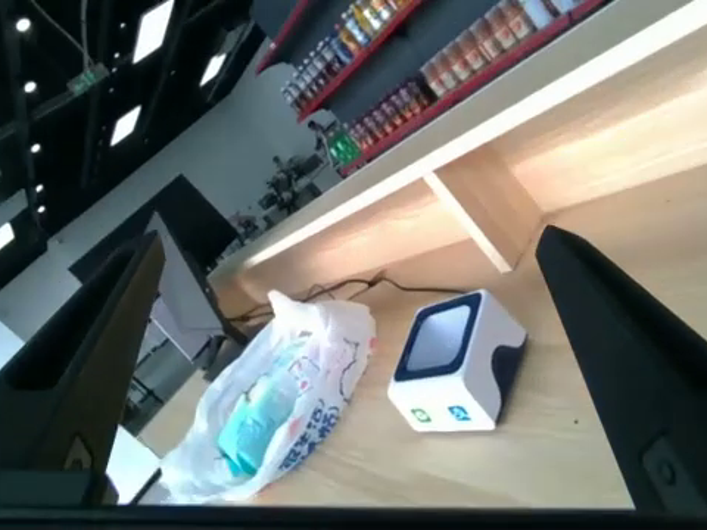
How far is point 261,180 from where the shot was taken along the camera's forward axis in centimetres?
542.3

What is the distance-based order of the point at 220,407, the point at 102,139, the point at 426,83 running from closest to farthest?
the point at 220,407 < the point at 426,83 < the point at 102,139

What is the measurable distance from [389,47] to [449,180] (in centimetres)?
202.1

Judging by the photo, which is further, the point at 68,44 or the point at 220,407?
the point at 68,44

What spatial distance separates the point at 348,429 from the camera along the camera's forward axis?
56.9 cm

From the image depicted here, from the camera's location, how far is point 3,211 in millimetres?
4775

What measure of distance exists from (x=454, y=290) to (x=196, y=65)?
542.1cm

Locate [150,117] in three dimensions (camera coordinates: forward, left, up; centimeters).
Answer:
(520.1, 225.0, 163.9)

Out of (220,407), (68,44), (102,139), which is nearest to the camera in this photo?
(220,407)

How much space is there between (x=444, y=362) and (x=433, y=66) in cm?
194.8

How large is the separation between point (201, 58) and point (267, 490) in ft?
18.08

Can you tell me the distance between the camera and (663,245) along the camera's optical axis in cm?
43.9

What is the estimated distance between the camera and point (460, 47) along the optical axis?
78.93 inches

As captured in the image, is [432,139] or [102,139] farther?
[102,139]

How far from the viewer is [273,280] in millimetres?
1262

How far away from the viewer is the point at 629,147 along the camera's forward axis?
51.2cm

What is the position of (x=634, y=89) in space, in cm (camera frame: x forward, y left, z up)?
(46.7, -25.9, 16.3)

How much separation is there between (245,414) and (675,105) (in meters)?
0.58

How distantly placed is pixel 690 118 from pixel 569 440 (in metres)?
0.32

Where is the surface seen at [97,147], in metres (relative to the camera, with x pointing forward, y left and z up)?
(5.089, 2.801, 1.281)

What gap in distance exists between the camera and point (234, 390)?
740 mm

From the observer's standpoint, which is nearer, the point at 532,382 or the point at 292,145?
the point at 532,382

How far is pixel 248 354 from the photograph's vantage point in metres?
0.77
